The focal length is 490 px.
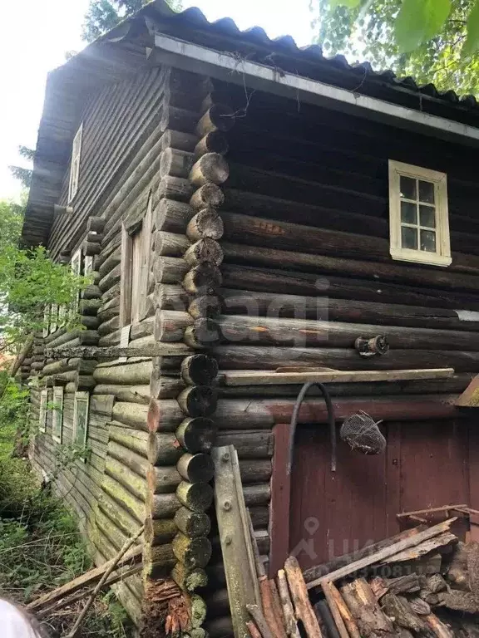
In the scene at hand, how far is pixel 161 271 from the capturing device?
14.8 ft

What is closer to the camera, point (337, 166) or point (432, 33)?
point (432, 33)

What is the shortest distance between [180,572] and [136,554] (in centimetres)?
56

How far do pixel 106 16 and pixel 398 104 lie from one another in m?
21.0

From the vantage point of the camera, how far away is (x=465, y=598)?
4801 mm

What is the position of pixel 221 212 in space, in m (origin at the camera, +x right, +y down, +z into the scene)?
(-0.17, -1.04, 4.80)

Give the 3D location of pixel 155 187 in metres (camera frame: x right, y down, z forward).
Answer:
(-0.90, -1.41, 5.28)

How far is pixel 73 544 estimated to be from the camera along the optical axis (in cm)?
687

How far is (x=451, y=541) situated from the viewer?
199 inches

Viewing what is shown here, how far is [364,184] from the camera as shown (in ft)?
18.6

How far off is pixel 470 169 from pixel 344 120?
6.43 ft

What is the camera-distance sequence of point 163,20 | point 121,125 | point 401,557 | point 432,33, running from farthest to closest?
point 121,125 > point 401,557 > point 163,20 > point 432,33

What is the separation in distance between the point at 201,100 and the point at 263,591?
4610 millimetres

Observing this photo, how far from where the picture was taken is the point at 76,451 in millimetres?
7531

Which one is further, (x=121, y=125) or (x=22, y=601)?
(x=121, y=125)

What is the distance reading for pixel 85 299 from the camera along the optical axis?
26.2ft

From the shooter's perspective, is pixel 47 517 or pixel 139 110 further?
pixel 47 517

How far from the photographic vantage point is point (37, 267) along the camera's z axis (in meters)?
7.81

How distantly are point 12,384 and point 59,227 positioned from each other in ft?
19.6

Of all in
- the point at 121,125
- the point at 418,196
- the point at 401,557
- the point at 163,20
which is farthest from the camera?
the point at 121,125

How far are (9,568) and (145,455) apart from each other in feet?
8.68

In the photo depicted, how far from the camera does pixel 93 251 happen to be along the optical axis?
8.11 metres

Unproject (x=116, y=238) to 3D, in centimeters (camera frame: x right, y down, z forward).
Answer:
(-178, -117, 717)
